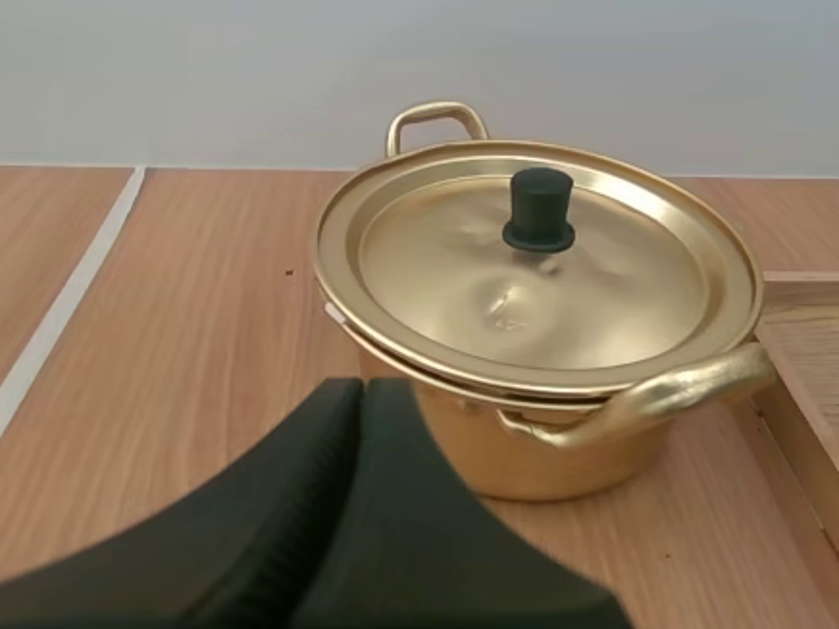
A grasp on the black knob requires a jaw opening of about 0.8 inches.
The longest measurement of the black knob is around 1.3 inches.
